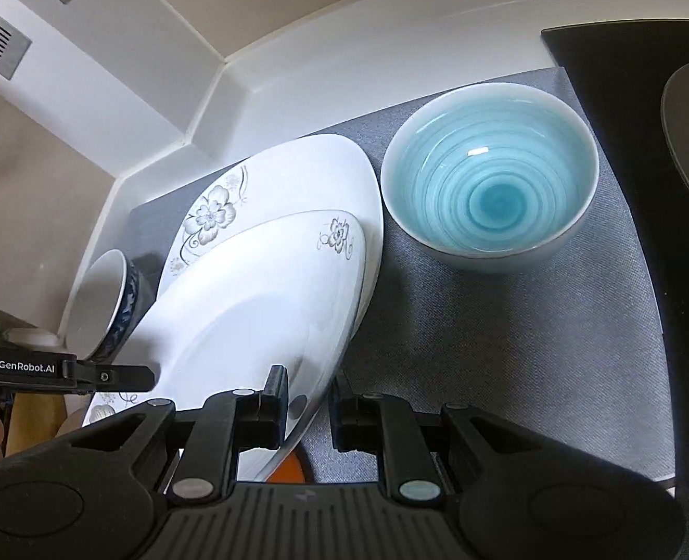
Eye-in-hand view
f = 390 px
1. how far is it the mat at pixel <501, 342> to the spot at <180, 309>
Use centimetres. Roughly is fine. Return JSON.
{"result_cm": 19}
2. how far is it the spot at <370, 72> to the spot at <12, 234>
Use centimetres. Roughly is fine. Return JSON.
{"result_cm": 42}
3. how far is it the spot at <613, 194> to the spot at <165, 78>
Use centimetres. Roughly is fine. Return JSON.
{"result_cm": 42}
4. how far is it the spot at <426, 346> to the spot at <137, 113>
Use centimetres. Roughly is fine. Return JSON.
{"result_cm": 36}
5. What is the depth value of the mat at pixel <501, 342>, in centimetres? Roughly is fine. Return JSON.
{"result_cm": 19}
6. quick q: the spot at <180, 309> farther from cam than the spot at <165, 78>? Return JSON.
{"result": false}
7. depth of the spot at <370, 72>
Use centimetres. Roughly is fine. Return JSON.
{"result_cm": 35}
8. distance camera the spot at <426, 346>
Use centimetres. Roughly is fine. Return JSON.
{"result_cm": 21}
